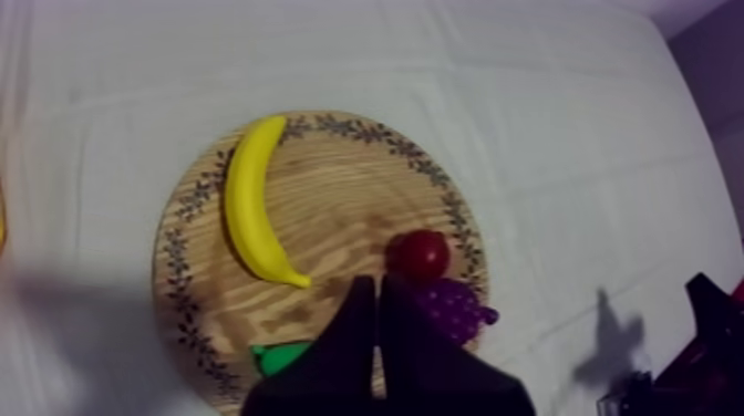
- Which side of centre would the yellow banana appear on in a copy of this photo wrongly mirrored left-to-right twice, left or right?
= left
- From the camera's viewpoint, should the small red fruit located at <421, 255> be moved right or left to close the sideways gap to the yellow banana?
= left
